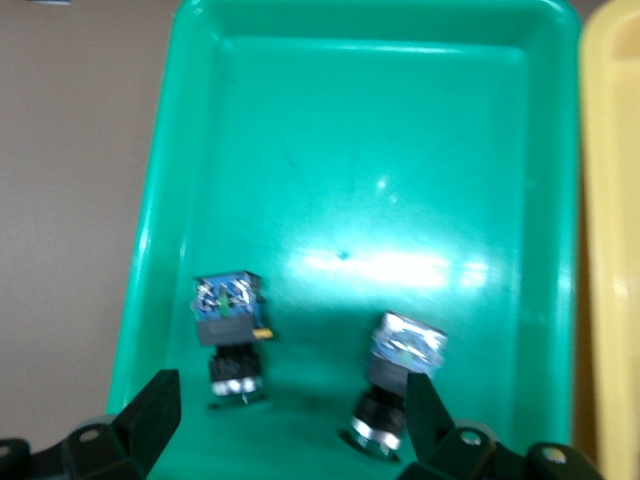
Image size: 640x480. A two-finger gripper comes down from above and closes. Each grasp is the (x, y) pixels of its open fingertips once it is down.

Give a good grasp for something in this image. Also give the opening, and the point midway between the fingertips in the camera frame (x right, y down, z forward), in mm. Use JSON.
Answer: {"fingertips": [[210, 267], [274, 388]], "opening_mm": 83, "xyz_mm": [-49, 52, 236]}

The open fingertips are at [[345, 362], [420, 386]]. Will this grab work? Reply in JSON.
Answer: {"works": true}

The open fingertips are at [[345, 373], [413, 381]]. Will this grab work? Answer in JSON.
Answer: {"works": true}

